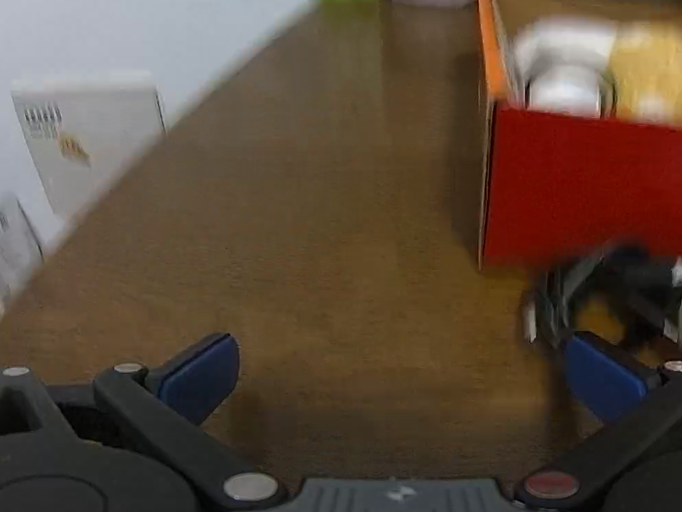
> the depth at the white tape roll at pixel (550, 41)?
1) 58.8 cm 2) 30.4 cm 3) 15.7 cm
2) 30.4 cm
